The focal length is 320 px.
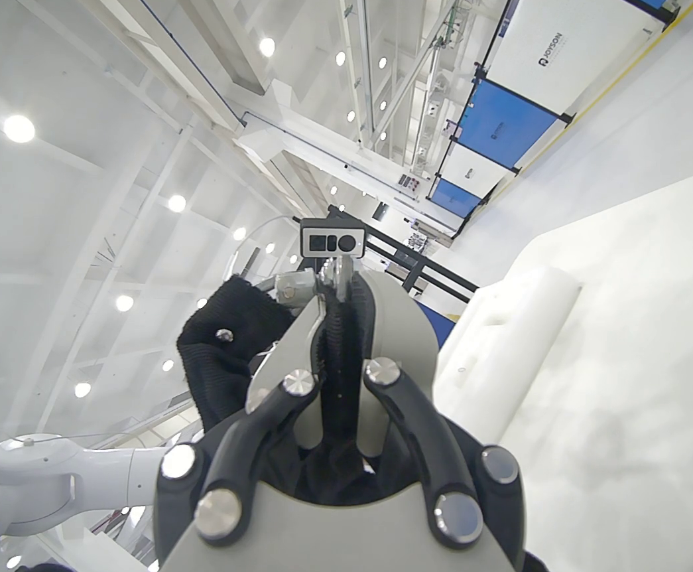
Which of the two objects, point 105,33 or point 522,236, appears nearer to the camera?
point 522,236

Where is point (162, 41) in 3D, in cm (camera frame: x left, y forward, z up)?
(172.7, 290.5, 228.8)

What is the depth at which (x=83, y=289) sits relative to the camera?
3538 mm

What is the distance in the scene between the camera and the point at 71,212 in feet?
10.374

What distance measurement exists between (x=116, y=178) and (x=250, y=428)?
4339mm

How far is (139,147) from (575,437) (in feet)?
14.590

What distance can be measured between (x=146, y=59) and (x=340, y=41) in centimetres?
269.7

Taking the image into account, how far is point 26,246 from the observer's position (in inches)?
114.06

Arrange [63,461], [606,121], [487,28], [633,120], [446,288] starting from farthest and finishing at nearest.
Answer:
[487,28] > [606,121] > [633,120] > [446,288] > [63,461]

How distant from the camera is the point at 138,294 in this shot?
13.654ft

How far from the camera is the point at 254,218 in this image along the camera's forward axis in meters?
5.449

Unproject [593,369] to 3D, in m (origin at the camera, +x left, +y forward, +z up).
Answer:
(-0.203, 0.245, -0.068)

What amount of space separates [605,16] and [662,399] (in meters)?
3.172

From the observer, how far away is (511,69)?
269.9cm

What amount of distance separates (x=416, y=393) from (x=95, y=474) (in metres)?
0.586

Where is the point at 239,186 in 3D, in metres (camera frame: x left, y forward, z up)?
(1.639, 4.897, 1.526)

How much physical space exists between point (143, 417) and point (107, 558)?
198.9cm

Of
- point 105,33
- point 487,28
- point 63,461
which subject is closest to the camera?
point 63,461

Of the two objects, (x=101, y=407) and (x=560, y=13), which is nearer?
(x=560, y=13)

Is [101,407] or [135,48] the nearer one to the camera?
[135,48]

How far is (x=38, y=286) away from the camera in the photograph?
10.101ft

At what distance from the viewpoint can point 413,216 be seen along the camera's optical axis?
4137 millimetres

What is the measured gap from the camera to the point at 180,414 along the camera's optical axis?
201.34 inches
